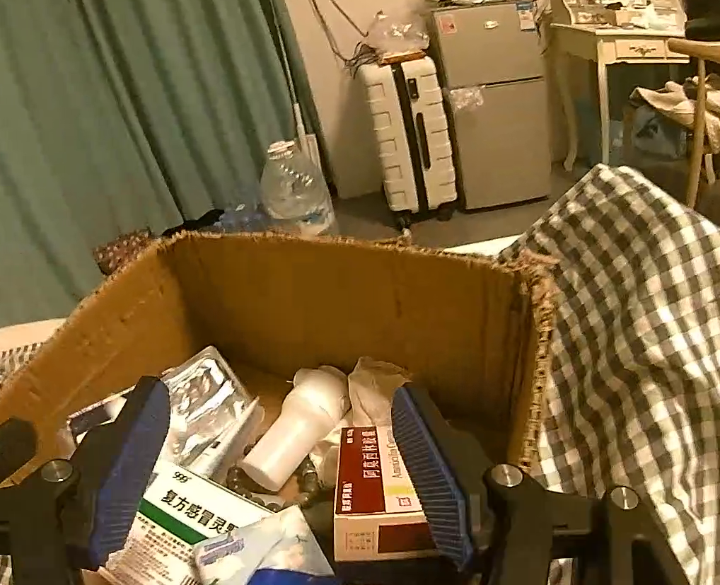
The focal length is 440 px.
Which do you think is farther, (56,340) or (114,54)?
(114,54)

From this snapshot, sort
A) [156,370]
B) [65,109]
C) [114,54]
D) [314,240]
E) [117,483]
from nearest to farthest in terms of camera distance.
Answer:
[117,483]
[314,240]
[156,370]
[65,109]
[114,54]

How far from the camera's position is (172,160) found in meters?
1.946

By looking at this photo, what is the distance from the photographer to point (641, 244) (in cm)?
23.9

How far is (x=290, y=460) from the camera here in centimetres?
27.6

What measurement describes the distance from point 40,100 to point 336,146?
4.301ft

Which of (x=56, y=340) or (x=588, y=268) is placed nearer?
(x=56, y=340)

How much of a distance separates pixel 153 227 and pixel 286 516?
213.0 centimetres

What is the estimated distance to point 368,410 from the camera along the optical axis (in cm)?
28.9

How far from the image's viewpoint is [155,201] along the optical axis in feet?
6.587

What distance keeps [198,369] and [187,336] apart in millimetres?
44

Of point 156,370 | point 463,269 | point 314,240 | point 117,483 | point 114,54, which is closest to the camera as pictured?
point 117,483

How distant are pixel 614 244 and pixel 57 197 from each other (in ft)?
5.351

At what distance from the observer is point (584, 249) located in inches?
11.17

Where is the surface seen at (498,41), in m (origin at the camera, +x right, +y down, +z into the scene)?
(0.536, -0.876, 1.329)

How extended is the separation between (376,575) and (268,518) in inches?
2.41

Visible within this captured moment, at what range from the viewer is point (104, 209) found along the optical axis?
1.667m

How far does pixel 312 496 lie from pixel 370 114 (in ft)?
4.674

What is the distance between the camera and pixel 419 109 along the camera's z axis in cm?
144.8

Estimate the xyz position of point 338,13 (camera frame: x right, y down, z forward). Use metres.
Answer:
(-0.044, -1.170, 1.579)

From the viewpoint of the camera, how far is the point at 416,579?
0.177 m

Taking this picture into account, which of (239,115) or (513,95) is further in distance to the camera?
(239,115)

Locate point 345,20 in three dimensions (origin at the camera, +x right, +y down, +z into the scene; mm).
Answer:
(-16, -1143, 1599)
